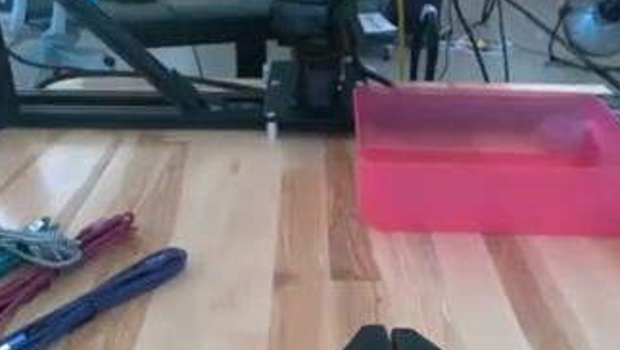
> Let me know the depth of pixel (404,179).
About 49.1 centimetres.
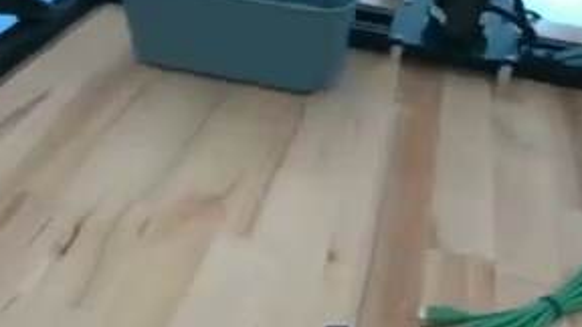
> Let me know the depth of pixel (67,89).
About 56.9 centimetres.
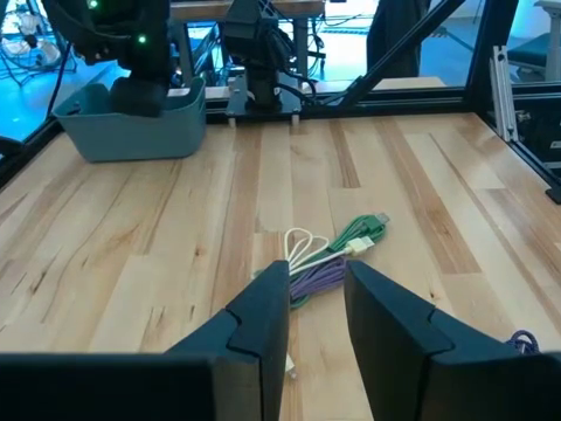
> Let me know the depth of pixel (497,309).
About 32.7 centimetres.
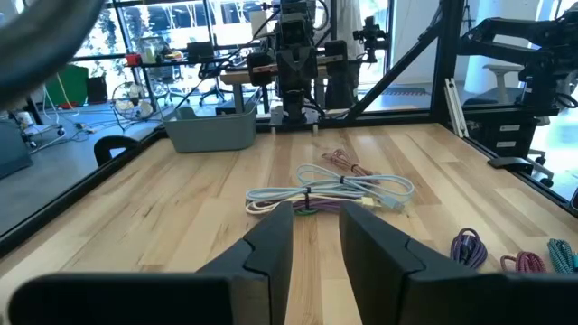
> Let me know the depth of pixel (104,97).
About 437.1 centimetres.
